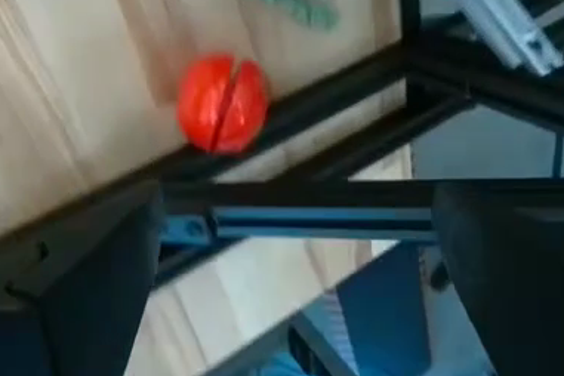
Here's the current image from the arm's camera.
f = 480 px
How far must the fingertips go to be at the tomato @ (221, 104)?
17.6 cm.
